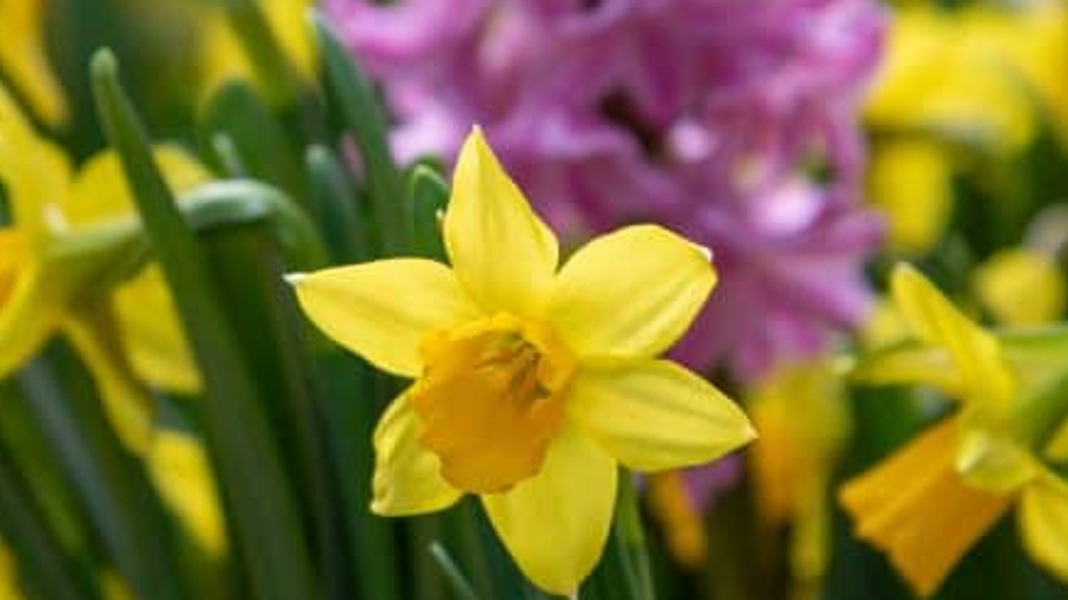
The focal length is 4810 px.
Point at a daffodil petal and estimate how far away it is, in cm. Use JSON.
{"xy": [388, 307], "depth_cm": 55.3}
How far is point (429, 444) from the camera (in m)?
0.544
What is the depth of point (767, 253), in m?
0.669
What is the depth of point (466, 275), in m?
0.552
